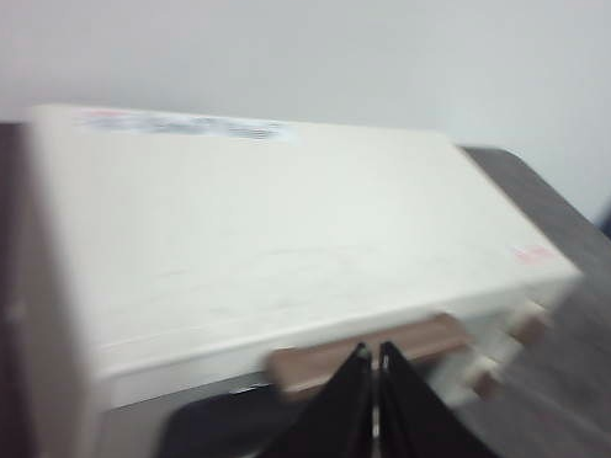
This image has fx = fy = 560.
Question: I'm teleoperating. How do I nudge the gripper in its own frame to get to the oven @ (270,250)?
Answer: Left: 2.5 inches, down: 2.2 inches, forward: 7.6 inches.

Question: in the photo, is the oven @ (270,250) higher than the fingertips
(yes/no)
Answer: Yes.

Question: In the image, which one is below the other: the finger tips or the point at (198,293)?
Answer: The finger tips.

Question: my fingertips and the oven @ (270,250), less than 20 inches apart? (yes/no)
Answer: Yes.

